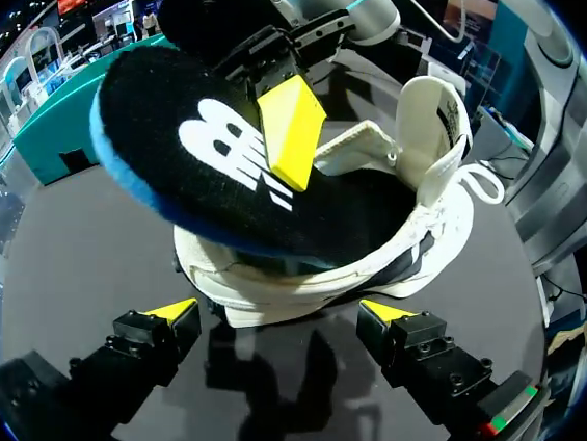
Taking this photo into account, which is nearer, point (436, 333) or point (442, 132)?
point (436, 333)

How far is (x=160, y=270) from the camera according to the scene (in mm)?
179

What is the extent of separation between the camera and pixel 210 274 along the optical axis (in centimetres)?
9.4

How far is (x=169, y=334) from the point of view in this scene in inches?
2.52

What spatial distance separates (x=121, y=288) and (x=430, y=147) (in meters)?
0.287

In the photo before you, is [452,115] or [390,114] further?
[390,114]

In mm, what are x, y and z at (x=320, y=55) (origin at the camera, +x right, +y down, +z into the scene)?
(18, -106, 112)

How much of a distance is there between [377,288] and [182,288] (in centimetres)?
17.3

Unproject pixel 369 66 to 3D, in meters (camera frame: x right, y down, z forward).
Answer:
(0.255, -0.516, 0.571)

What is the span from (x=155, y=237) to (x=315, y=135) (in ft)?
0.650

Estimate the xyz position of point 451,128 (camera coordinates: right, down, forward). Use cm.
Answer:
(8.3, -4.8, 8.6)

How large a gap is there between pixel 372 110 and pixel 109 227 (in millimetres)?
466

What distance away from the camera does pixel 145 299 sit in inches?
6.39

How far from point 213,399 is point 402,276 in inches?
7.05

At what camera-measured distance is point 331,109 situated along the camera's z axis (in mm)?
353

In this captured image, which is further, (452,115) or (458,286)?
(458,286)

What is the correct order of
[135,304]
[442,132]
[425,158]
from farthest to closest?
1. [135,304]
2. [425,158]
3. [442,132]

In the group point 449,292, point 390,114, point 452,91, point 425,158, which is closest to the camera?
point 452,91

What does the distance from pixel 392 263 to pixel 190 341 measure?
0.122 m

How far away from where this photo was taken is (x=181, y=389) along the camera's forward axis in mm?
124

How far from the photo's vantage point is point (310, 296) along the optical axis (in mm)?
113

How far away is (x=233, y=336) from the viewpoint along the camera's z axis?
0.157 meters

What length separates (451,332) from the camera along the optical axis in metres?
0.163
